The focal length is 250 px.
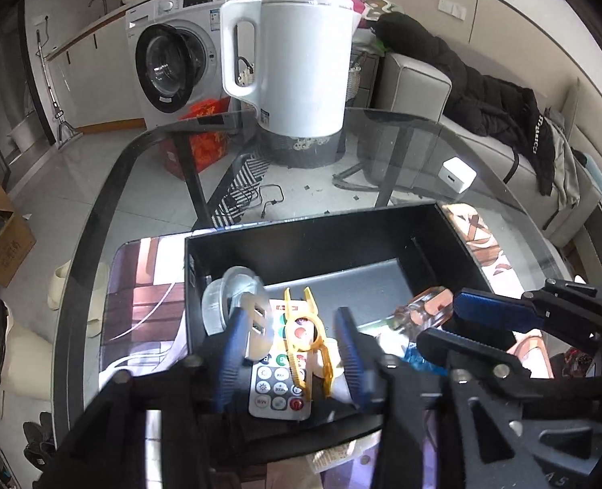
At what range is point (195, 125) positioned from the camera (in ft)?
1.225

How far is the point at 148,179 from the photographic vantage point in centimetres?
28.3

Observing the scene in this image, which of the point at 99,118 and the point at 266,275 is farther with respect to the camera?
the point at 99,118

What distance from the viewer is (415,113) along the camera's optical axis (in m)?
0.682

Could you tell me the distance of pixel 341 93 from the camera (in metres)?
0.327

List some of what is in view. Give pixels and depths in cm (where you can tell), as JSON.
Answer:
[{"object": "white kettle", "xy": [297, 62], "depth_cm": 26.3}, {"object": "black box", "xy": [313, 223], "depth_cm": 14.7}, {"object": "glass table", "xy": [373, 151]}, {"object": "white remote control", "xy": [281, 380], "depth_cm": 14.2}, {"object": "white charger cube", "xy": [458, 175], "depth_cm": 29.3}]

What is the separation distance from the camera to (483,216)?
0.909 ft

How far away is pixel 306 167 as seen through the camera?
30.2cm

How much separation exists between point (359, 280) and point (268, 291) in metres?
0.075

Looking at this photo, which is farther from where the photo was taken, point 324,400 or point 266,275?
point 266,275

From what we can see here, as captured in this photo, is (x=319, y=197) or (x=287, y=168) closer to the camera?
(x=319, y=197)

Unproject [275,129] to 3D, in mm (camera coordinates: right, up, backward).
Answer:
(-37, 175, -348)

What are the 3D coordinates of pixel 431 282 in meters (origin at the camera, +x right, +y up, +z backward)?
(0.103, -0.029, -0.174)

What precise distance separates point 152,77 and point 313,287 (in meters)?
1.315

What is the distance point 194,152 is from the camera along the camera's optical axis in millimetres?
319

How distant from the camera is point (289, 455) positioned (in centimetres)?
6.9

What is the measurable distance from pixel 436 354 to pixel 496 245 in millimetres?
243

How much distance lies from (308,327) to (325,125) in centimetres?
30.2
